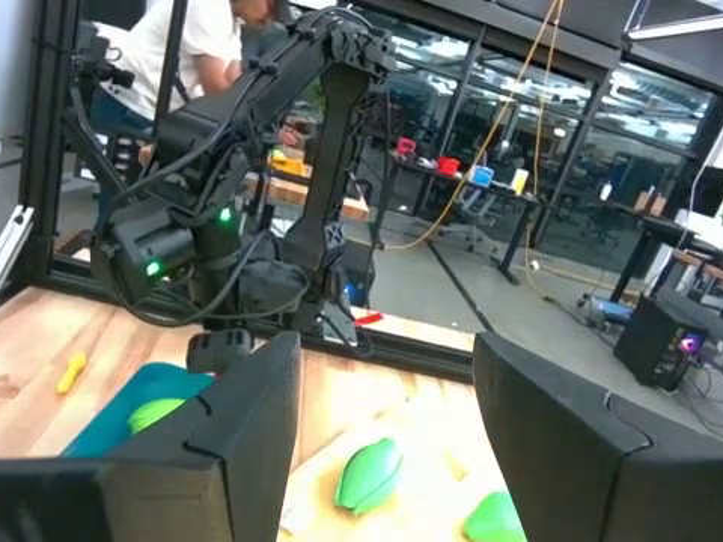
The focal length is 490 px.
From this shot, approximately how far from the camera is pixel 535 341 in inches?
131.72

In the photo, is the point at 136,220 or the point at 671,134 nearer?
the point at 136,220

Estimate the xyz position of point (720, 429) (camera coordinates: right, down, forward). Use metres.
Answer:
(2.126, 0.941, 2.918)

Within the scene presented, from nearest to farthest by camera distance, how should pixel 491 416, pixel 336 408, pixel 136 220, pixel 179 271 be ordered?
pixel 491 416 → pixel 136 220 → pixel 179 271 → pixel 336 408

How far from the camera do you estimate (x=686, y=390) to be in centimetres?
330.4

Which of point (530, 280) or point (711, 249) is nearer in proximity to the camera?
point (711, 249)

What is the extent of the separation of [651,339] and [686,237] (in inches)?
33.52

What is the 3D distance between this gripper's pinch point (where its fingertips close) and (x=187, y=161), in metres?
0.33

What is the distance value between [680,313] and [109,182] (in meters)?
3.62

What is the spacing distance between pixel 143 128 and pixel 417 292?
7.322 ft

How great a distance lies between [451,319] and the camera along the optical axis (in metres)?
3.21

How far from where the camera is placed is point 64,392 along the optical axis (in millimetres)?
473

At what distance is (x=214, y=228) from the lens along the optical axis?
1.371 feet

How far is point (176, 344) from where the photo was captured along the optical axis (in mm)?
612

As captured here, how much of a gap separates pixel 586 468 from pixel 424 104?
15.010 feet

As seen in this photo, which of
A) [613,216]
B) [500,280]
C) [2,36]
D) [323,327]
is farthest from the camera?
[613,216]

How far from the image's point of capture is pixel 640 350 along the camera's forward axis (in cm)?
332.9

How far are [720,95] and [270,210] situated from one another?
4.87 metres

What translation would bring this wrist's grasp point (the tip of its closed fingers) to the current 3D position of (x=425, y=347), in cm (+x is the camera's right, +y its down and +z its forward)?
(9.2, 10.2, 67.0)

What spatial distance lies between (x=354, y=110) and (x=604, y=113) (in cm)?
478.9

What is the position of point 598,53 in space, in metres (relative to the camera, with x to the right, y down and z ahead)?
(2.068, -1.899, 4.279)

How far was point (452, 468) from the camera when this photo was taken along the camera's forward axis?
535 mm

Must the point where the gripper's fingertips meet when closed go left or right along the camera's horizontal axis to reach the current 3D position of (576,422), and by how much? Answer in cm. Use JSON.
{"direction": "right", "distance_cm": 2.1}

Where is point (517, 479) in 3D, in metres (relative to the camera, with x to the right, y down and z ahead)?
(0.028, 0.037, 0.087)

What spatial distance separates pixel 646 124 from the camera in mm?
4618

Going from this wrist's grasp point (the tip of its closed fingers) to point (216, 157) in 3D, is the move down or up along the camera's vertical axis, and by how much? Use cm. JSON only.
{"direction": "up", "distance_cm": 10.9}
